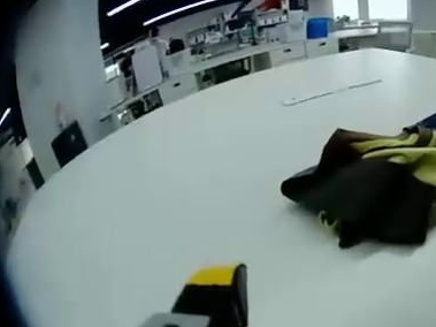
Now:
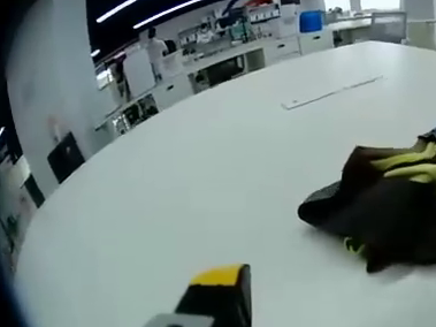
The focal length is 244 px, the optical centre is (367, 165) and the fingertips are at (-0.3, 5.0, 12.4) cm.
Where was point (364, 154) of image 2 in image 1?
[344, 137]
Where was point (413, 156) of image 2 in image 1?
[393, 141]
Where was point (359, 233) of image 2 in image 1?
[334, 208]
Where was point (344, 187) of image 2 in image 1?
[323, 165]
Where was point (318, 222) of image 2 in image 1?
[298, 198]
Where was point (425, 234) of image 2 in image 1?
[397, 212]
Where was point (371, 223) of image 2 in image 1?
[346, 200]
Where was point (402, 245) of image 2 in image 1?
[374, 223]
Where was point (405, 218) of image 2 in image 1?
[378, 195]
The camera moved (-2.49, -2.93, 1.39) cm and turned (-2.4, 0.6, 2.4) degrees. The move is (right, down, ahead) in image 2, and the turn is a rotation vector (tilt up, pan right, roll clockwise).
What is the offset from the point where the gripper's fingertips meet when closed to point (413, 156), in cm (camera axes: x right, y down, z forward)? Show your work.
Match in image 1: (393, 141)
Lens distortion: small
Corrected for the turn = (393, 141) rotated by (2.4, -0.6, -2.4) degrees = (389, 130)
Shift in y = 130 − 156 = -26 px
Pixels from centre = 130 − 165 = -35 px
Depth = (focal length × move down − pixels from centre × move ahead) / shift = (244 × (-2.93) − (-35) × 1.39) / (-26) = (-714.92 − (-48.65)) / (-26) = -666.27 / (-26) = 25.6 cm
Right of the camera = (x − centre x) × depth / focal length = (413 − 367) × 25.6 / 244 = 4.8 cm
Down from the camera = (y − centre y) × depth / focal length = (156 − 165) × 25.6 / 244 = -0.9 cm
From the fingertips = (right, down, depth) − fingertips = (4.8, -0.9, 25.6) − (-0.3, 5.0, 12.4) = (5.1, -5.9, 13.2) cm
Would closing now pinch that exact spot? no
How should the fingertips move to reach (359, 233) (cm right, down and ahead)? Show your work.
Match in image 1: (334, 208)
Lens distortion: small
Corrected for the turn = (334, 208) rotated by (2.4, -0.6, -2.4) degrees = (333, 199)
Shift in y = 199 − 233 = -34 px
Pixels from centre = 199 − 165 = 34 px
Depth = (focal length × move down − pixels from centre × move ahead) / shift = (244 × (-2.93) − 34 × 1.39) / (-34) = (-714.92 − 47.26) / (-34) = -762.18 / (-34) = 22.4 cm
Right of the camera ≈ -0.8 cm
Down from the camera ≈ 6.4 cm
From the fingertips = (right, down, depth) − fingertips = (-0.8, 6.4, 22.4) − (-0.3, 5.0, 12.4) = (-0.5, 1.4, 10.0) cm
Would closing now pinch that exact spot? no
